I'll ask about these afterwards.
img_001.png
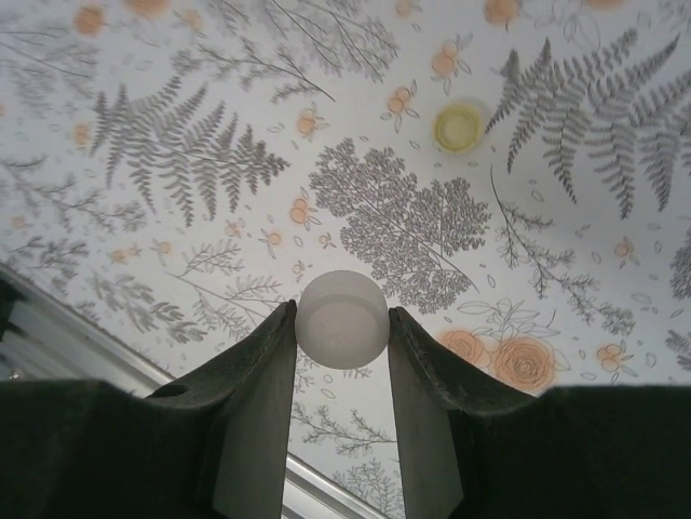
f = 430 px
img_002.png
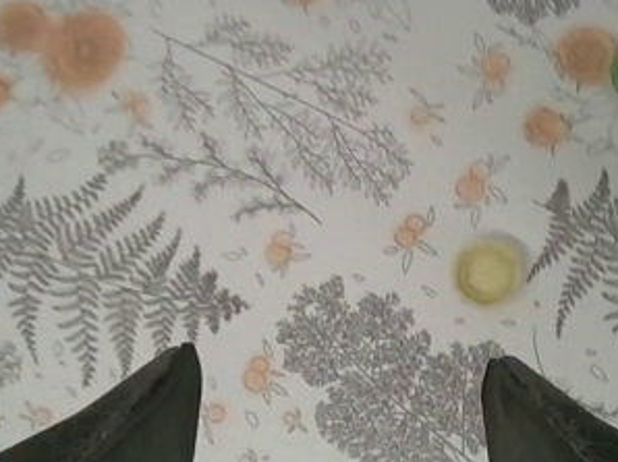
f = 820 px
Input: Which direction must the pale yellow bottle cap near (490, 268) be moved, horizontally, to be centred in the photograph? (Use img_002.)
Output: left
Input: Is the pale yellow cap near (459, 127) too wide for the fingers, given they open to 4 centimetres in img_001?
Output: no
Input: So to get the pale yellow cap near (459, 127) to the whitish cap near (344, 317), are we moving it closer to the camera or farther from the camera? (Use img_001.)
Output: closer
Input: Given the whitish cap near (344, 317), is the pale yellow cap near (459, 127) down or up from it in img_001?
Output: up
